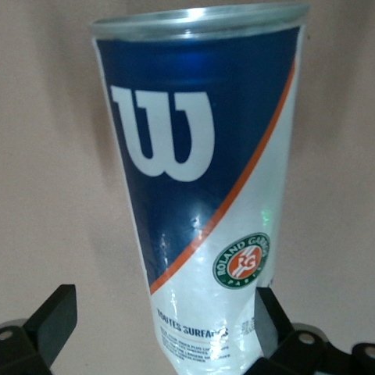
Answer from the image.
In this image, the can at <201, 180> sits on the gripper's right.
